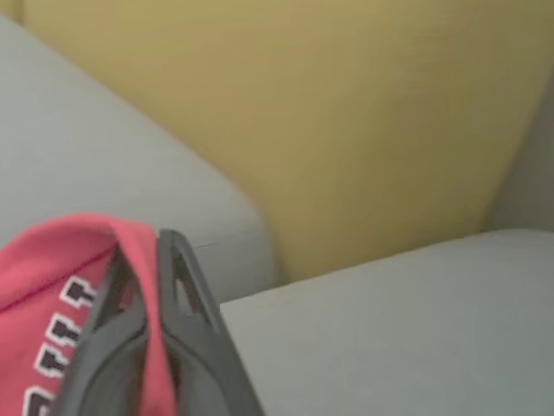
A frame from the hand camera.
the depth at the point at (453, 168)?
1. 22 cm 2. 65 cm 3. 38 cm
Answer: 2
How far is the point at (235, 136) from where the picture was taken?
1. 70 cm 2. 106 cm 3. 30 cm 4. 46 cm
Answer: 1
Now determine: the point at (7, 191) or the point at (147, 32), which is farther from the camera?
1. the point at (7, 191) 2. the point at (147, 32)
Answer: 2
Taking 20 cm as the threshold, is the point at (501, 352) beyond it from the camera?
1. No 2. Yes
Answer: 2
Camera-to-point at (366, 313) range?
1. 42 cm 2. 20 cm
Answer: 1
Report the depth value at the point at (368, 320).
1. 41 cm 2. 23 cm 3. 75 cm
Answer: 1
